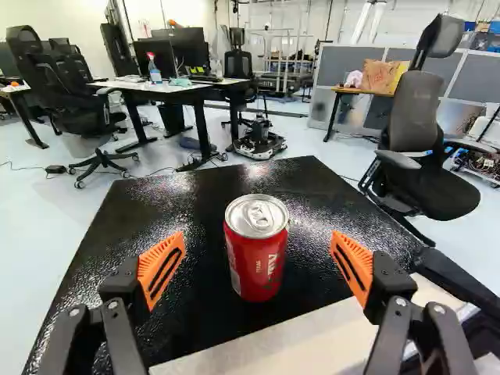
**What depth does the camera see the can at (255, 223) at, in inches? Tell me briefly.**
The distance from the camera to the can at (255, 223) is 5.9 inches.

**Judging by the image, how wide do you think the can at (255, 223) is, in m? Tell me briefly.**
The width across the can at (255, 223) works out to 0.051 meters.

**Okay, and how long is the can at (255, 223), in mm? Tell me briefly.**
The longest measurement of the can at (255, 223) is around 110 millimeters.

